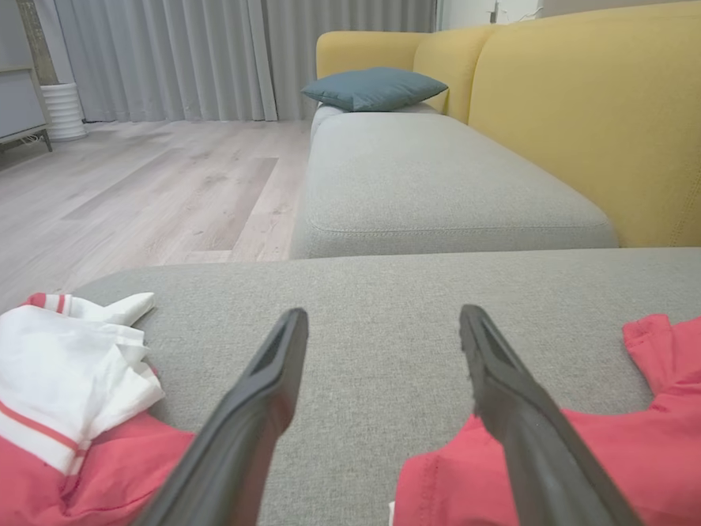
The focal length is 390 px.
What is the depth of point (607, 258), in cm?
43.7
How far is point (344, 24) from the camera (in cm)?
320.7
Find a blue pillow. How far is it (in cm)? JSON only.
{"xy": [373, 88], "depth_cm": 156.9}
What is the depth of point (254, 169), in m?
2.081
